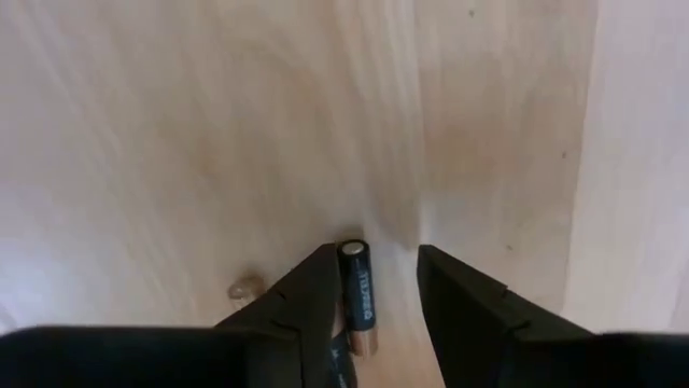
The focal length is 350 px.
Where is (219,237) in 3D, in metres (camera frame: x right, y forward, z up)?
(-0.038, 0.104, -0.012)

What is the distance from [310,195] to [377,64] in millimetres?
40

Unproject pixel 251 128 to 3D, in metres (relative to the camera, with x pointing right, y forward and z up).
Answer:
(-0.025, 0.091, 0.017)

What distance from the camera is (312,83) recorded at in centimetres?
8.7

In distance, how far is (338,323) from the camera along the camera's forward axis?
11.3 cm

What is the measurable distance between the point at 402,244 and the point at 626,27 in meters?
0.08

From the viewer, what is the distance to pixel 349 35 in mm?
83

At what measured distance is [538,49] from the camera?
0.09 meters

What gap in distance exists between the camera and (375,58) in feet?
0.28

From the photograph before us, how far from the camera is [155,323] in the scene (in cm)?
11.6

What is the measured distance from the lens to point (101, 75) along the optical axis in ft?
0.27

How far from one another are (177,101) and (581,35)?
104 mm

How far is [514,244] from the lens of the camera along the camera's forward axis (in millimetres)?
115

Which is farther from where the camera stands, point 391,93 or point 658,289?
point 658,289

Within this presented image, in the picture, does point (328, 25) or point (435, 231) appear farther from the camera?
point (435, 231)

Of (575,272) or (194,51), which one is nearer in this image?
(194,51)

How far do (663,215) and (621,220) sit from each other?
15 millimetres

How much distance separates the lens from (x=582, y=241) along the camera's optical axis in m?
0.12

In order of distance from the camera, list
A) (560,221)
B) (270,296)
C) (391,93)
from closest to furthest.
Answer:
1. (270,296)
2. (391,93)
3. (560,221)

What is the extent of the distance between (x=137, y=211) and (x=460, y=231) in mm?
97

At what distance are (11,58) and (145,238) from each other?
52 mm

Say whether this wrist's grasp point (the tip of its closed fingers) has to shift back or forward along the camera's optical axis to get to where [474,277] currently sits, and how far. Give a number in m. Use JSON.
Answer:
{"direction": "back", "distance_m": 0.030}

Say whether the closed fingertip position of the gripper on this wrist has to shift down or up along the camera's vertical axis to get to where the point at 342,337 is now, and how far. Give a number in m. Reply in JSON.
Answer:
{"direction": "down", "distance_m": 0.029}

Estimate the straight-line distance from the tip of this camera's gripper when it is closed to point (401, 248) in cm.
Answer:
0.8

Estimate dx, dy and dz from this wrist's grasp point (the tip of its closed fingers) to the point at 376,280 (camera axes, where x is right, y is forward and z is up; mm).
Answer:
(-1, 7, -10)

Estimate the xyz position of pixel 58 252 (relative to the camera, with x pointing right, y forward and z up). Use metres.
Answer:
(-0.084, 0.101, -0.017)

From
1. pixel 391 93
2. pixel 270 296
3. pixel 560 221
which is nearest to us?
pixel 270 296
